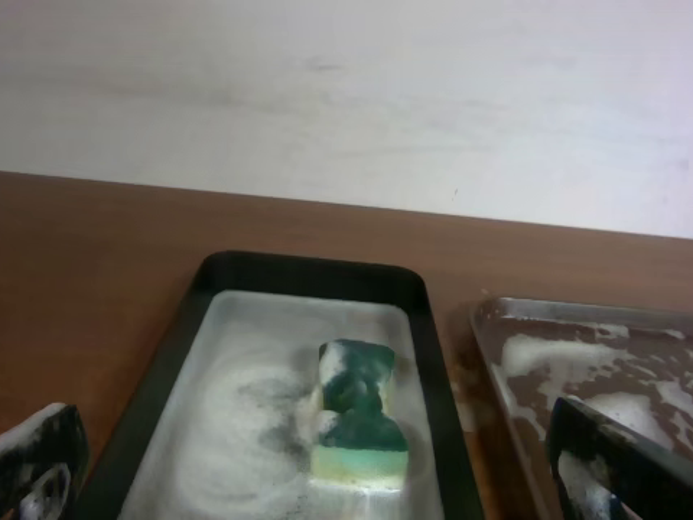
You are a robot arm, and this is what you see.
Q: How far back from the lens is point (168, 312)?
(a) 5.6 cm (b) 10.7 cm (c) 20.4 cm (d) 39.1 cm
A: d
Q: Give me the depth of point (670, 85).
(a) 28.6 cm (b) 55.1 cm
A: b
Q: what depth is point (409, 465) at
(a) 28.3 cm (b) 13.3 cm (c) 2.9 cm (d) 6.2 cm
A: a
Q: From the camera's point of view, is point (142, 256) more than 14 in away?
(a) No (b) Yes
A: b
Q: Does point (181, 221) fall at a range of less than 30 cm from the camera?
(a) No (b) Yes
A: a
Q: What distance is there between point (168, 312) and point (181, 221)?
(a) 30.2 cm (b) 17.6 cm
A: b
